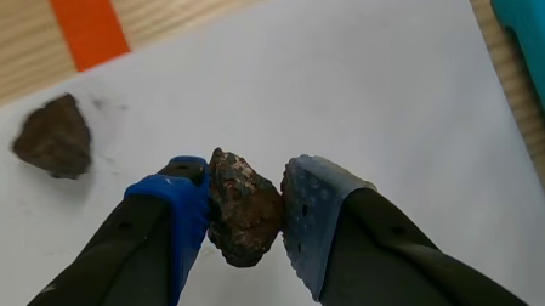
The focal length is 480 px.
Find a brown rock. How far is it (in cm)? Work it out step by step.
Pixel: (240, 199)
Opposite edges: (246, 160), (246, 266)
Size in pixels = 266 − 160 = 106 px
Actual size ≈ 3.2 cm
Distance from the camera = focal length × actual size ÷ size in pixels = 480 × 3.2 ÷ 106 = 14.5 cm
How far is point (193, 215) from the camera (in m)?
0.130
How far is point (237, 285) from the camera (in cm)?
16.7
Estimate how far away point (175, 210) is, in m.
0.116
